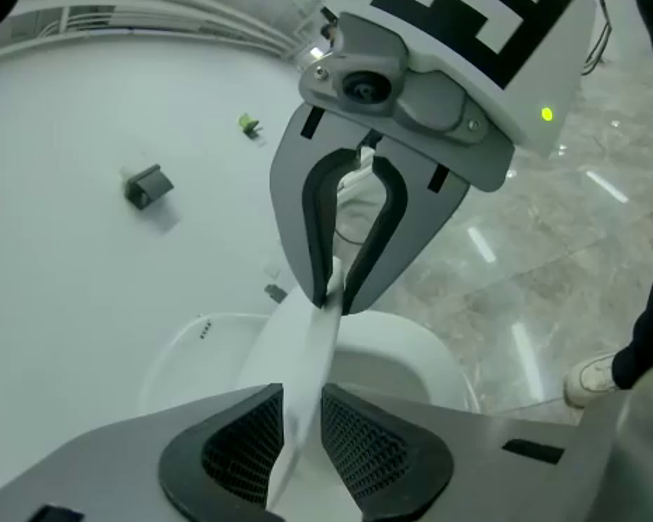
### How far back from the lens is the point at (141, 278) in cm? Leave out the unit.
58.4

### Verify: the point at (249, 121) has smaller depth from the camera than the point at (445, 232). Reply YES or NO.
NO

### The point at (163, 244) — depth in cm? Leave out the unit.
69.8

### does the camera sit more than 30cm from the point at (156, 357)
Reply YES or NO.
YES

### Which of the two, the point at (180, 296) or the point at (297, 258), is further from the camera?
point at (180, 296)

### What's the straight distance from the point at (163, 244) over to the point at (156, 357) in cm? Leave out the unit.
43.6

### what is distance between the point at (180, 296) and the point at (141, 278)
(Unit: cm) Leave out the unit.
16.2

